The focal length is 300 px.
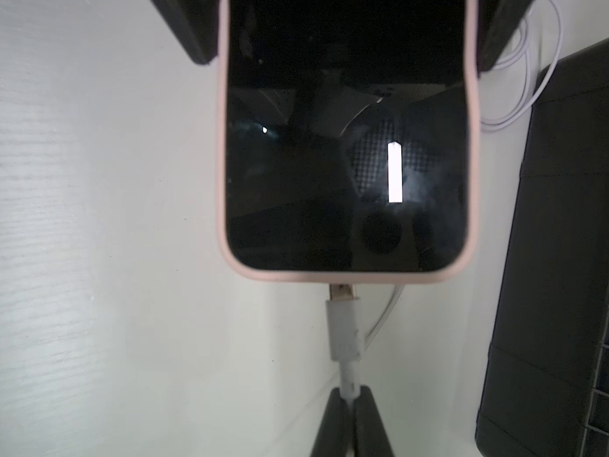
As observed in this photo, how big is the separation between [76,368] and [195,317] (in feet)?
0.200

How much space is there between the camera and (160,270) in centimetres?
19.0

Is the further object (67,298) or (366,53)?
(67,298)

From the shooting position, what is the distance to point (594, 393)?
0.190 metres

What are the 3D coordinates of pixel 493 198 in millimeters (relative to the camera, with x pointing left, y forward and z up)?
(-196, 282, 29)

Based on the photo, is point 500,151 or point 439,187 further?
point 500,151

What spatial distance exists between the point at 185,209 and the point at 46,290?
2.98 inches

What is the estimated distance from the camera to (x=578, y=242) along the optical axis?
0.733ft

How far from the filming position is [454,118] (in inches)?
2.89

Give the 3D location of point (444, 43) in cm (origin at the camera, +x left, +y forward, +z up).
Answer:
(-3.7, 7.4, 4.5)

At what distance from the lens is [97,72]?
0.569 feet

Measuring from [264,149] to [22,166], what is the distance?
0.497 ft

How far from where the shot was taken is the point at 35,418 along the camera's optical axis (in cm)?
17.6

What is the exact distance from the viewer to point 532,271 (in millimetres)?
260

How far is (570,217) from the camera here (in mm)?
232

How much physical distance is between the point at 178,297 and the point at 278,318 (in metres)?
0.066

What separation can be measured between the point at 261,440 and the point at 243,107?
0.223 meters

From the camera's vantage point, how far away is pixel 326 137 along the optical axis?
0.080m

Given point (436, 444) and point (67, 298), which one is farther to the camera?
point (436, 444)

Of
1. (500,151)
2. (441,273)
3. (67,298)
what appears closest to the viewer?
(441,273)

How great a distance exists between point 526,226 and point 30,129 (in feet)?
1.231

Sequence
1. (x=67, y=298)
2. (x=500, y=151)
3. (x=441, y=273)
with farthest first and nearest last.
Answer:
(x=500, y=151) > (x=67, y=298) > (x=441, y=273)

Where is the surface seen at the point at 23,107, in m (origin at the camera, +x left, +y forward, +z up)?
(0.133, 0.165, 0.054)
